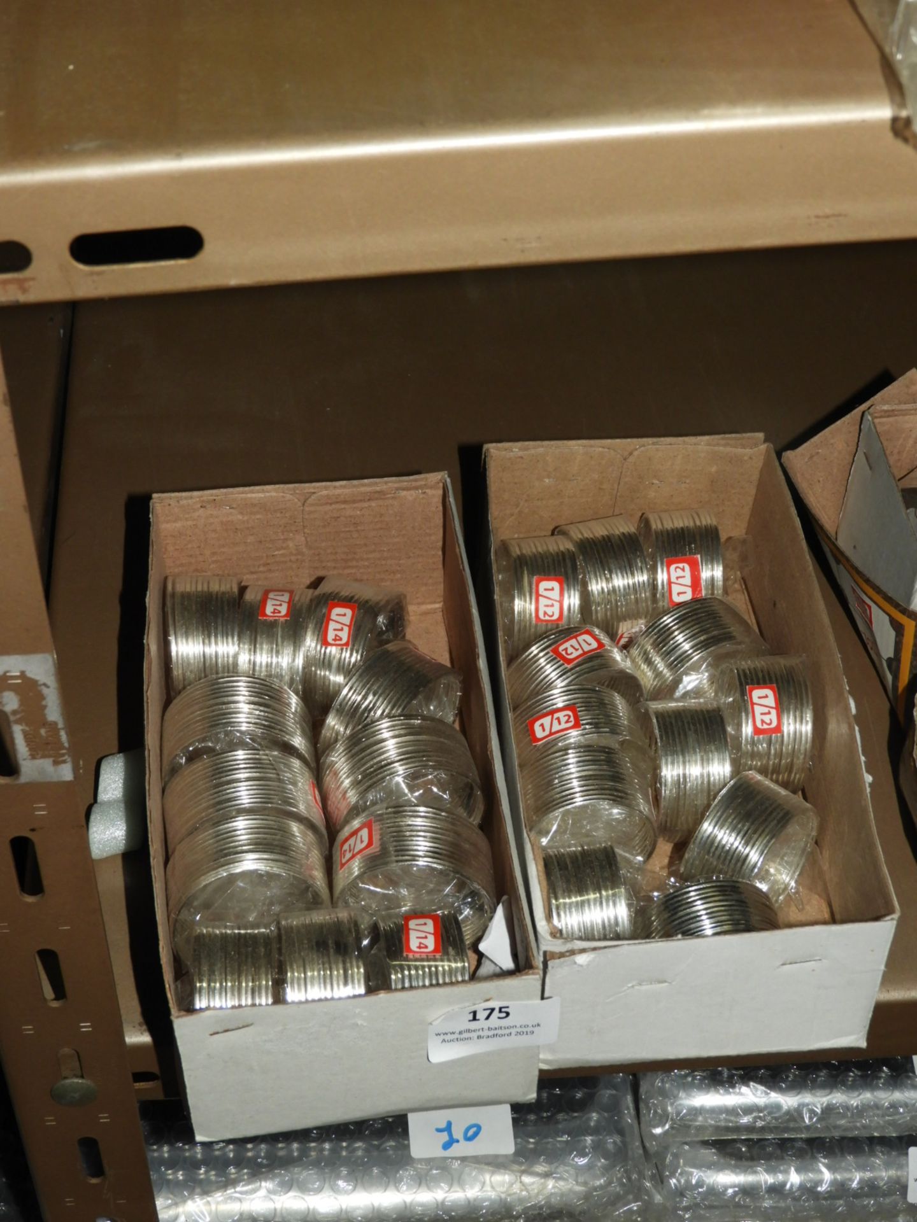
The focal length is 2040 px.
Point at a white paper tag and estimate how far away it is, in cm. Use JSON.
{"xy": [493, 1028], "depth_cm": 87.6}
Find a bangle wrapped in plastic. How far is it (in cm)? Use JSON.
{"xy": [240, 792], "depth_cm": 99.0}
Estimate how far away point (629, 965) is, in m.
0.866
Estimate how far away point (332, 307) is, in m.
1.292
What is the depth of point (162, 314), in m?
1.284
